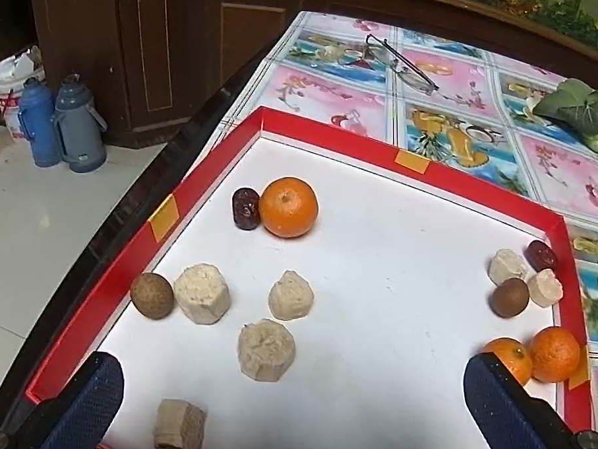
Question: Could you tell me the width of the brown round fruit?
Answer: About 2.3 cm

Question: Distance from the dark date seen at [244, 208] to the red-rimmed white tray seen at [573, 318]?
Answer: About 21.5 cm

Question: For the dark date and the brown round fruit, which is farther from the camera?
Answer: The dark date

